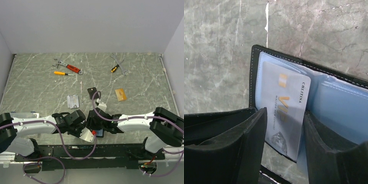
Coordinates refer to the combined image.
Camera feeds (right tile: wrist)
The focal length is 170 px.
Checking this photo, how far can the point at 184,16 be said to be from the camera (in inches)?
8.82

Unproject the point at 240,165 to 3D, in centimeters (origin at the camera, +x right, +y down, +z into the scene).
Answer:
(-1.6, 3.3, 7.6)

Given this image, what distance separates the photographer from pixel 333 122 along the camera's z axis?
0.128m

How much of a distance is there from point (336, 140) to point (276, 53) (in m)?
0.098

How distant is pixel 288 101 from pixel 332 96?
0.040m

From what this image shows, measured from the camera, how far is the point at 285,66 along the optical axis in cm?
14.2

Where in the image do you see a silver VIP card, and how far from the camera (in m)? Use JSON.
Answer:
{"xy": [283, 92], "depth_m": 0.149}

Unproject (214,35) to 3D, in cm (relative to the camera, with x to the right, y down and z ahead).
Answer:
(-7.1, -6.5, 19.9)

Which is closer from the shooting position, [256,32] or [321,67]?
[321,67]

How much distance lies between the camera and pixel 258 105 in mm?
174

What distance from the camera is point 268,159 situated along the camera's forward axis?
0.689ft

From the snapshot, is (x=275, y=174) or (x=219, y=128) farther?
(x=275, y=174)

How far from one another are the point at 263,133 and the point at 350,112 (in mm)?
69

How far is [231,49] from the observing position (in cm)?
18.9

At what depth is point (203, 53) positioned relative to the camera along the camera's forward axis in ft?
0.733

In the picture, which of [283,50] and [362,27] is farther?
[283,50]

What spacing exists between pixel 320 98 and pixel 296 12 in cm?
7.1

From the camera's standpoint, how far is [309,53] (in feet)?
0.438
